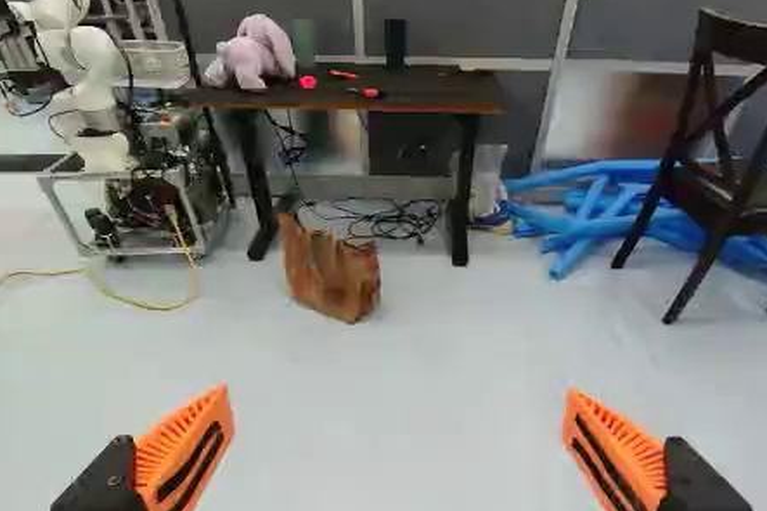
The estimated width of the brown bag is 0.4 m.
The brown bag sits 1.4 m from the camera.
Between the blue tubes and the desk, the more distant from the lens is the blue tubes.
